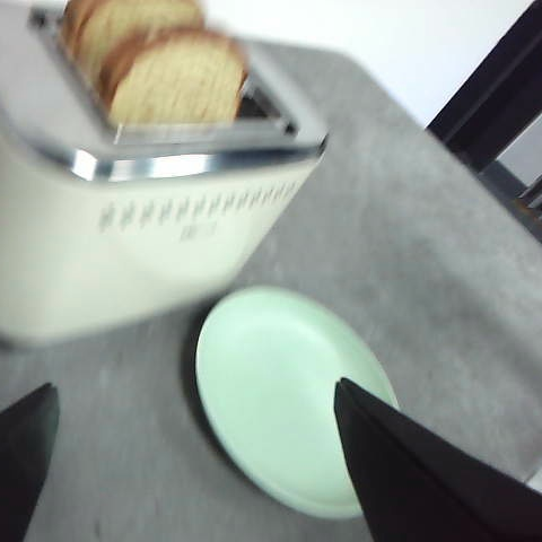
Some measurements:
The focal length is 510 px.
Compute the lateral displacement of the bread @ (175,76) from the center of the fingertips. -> left by 1.5 centimeters
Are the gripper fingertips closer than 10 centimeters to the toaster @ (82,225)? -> no
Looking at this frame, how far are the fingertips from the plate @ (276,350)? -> 38.0 centimeters
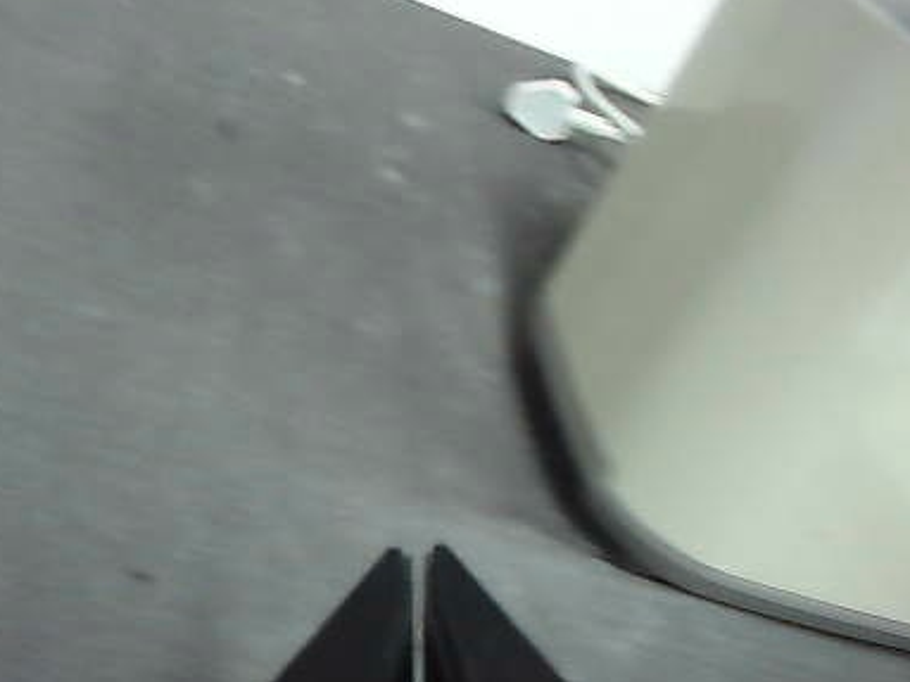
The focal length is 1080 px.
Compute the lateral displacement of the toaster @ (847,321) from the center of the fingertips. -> right by 10.7 centimeters
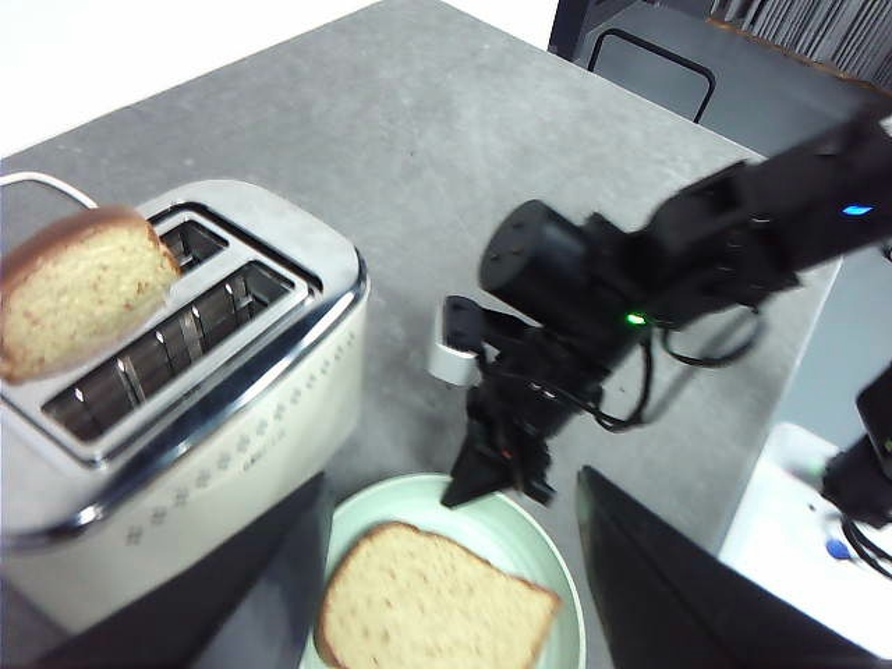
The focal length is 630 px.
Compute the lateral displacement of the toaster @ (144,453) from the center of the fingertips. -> left by 14.8 centimeters
